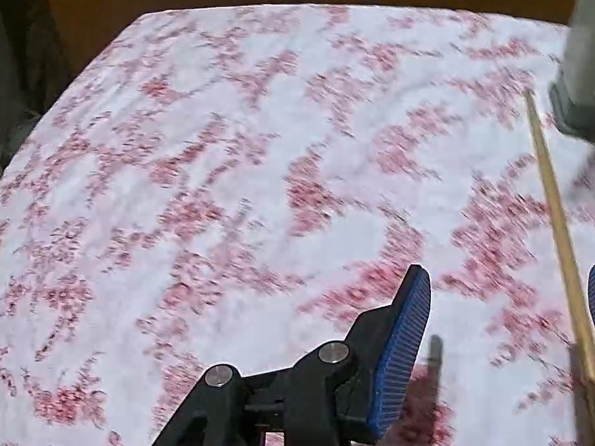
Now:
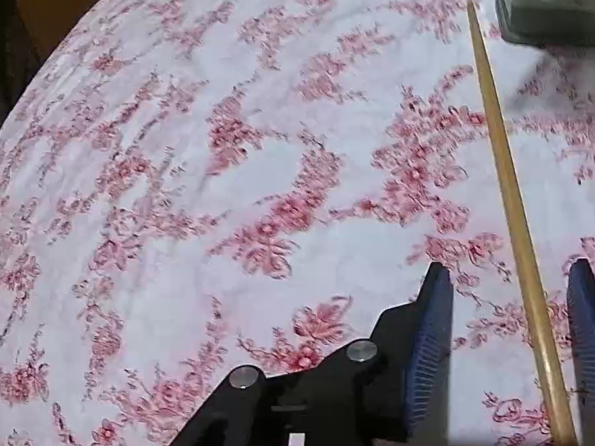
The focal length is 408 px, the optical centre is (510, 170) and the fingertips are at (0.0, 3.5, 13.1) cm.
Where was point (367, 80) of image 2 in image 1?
[439, 159]
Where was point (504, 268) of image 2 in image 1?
[566, 339]
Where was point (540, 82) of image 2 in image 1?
[591, 175]
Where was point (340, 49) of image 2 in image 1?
[410, 123]
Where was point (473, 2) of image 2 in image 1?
[529, 88]
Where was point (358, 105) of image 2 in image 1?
[433, 184]
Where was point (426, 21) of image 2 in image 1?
[488, 104]
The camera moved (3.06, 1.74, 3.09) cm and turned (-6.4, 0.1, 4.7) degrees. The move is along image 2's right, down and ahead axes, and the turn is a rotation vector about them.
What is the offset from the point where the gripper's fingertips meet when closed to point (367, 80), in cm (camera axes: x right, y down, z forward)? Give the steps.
Match in image 1: (439, 159)
Lens distortion: too large to triangulate
Depth ≈ 19.0 cm
Right of the camera ≈ -7.1 cm
Down from the camera ≈ -4.5 cm
Offset = (right, down, depth) - fingertips = (-7.1, -4.5, 19.0) - (0.0, 3.5, 13.1) = (-7.1, -8.0, 5.9) cm
Between the fingers? no
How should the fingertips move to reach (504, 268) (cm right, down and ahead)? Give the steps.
Match in image 1: (566, 339)
Lens distortion: too large to triangulate
Depth ≈ 13.7 cm
Right of the camera = (x - centre x) * depth / focal length = (504 - 510) * 13.7 / 408 = -0.2 cm
Down from the camera = (y - centre y) * depth / focal length = (268 - 170) * 13.7 / 408 = 3.3 cm
Offset = (right, down, depth) - fingertips = (-0.2, 3.3, 13.7) - (0.0, 3.5, 13.1) = (-0.2, -0.2, 0.6) cm
Between the fingers? maybe
